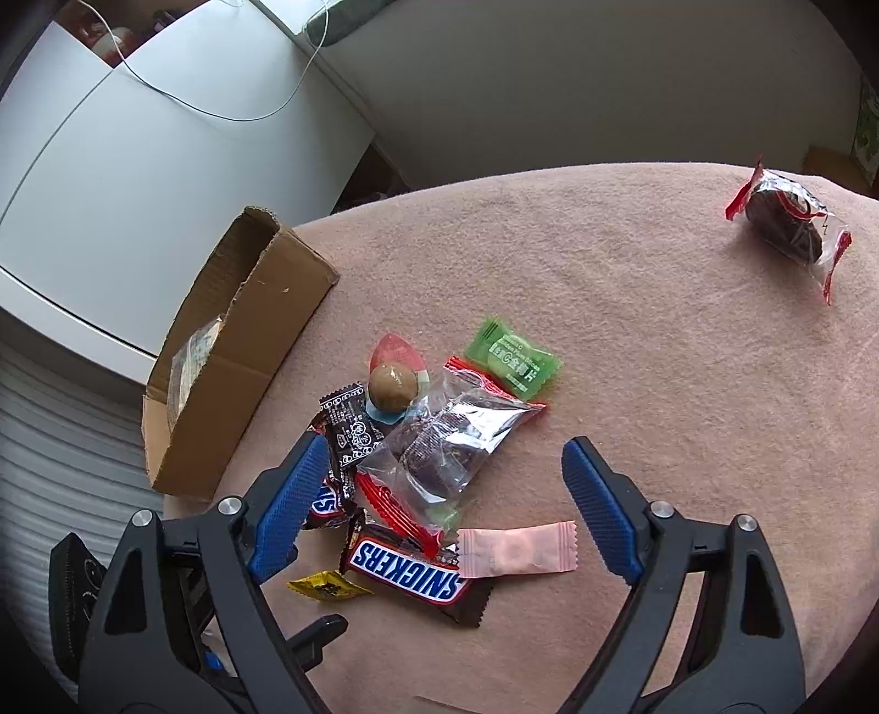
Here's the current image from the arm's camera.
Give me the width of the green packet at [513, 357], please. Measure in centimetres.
2.3

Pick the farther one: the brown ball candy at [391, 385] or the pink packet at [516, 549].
brown ball candy

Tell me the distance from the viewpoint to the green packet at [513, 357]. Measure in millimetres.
155

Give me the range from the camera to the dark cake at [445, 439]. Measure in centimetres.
13.0

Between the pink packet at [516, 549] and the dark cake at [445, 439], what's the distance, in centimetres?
5.6

